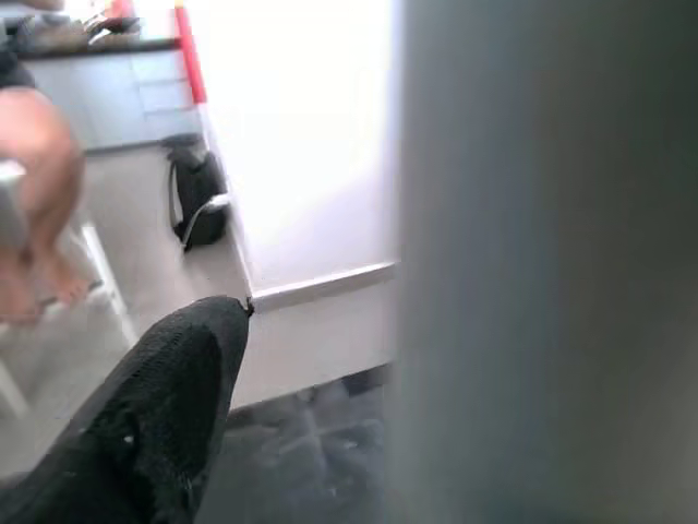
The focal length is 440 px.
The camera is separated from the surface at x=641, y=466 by 13.4 cm.
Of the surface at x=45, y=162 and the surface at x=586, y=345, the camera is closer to the surface at x=586, y=345.
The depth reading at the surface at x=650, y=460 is 13.2 cm.
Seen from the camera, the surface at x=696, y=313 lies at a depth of 12.1 cm.
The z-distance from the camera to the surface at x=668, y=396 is 12.7 cm.
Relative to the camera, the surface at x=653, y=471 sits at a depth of 13.3 cm.
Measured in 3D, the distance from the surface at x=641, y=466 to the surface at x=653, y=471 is 0.3 cm.
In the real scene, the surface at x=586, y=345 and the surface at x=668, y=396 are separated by 2.4 cm, point to point.
